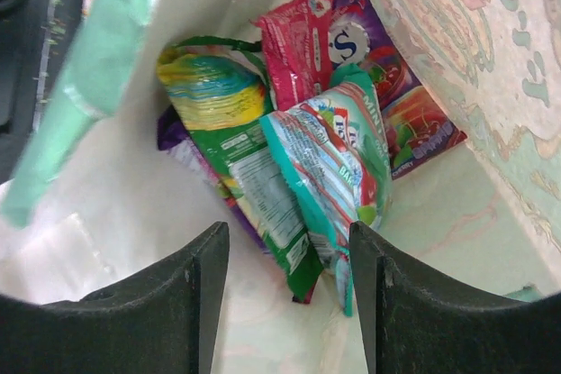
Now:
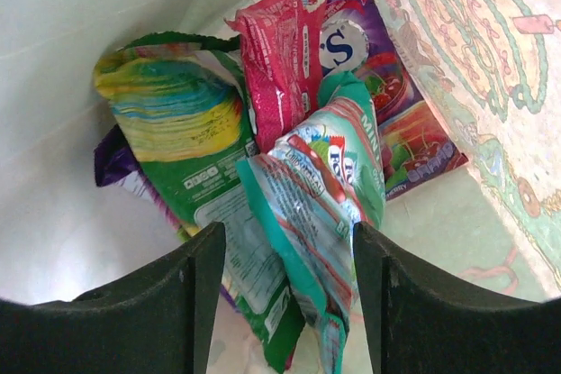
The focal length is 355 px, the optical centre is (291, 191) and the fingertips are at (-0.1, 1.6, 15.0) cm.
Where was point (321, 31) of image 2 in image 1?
[329, 33]
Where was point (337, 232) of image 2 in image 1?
[340, 175]
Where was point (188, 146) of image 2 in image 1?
[224, 119]
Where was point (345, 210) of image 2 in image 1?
[346, 158]
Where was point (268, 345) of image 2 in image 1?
[291, 276]
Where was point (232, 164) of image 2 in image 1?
[258, 132]
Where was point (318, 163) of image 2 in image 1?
[323, 122]
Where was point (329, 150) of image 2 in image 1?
[334, 119]
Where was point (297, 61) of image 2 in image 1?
[309, 56]
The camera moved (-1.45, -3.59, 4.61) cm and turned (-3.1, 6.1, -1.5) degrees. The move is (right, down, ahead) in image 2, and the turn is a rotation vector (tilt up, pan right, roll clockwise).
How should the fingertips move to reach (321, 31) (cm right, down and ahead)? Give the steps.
Same point in image 1: (329, 33)
Lens distortion: small
With the camera's turn undone = (329, 33) rotated by (3.1, -6.1, 1.5) degrees = (296, 11)
Disparity in x = 296 - 321 = -25 px
Pixels from centre = 296 - 291 = 5 px
Depth = (focal length × move right - pixels from centre × move ahead) / disparity = (355 × (-1.45) - 5 × 4.61) / (-25) = (-514.75 - 23.05) / (-25) = -537.8 / (-25) = 21.5 cm
Right of the camera = (x - centre x) × depth / focal length = (321 - 291) × 21.5 / 355 = 1.8 cm
Down from the camera = (y - centre y) × depth / focal length = (31 - 191) × 21.5 / 355 = -9.7 cm
Offset = (right, down, depth) - fingertips = (1.8, -9.7, 21.5) - (-0.1, 1.6, 15.0) = (1.9, -11.3, 6.5) cm
Would closing now pinch that exact spot? no
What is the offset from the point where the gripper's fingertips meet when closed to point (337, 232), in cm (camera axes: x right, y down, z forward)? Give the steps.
Same point in image 1: (340, 175)
Lens distortion: small
With the camera's turn undone = (340, 175) rotated by (3.1, -6.1, 1.5) degrees = (303, 157)
Disparity in y = 157 - 232 = -75 px
Pixels from centre = 157 - 191 = -34 px
Depth = (focal length × move down - pixels from centre × move ahead) / disparity = (355 × (-3.59) - (-34) × 4.61) / (-75) = (-1274.45 - (-156.74)) / (-75) = -1117.71 / (-75) = 14.9 cm
Right of the camera = (x - centre x) × depth / focal length = (337 - 291) × 14.9 / 355 = 1.9 cm
Down from the camera = (y - centre y) × depth / focal length = (232 - 191) × 14.9 / 355 = 1.7 cm
Offset = (right, down, depth) - fingertips = (1.9, 1.7, 14.9) - (-0.1, 1.6, 15.0) = (2.0, 0.1, -0.1) cm
Would closing now pinch that exact spot? maybe
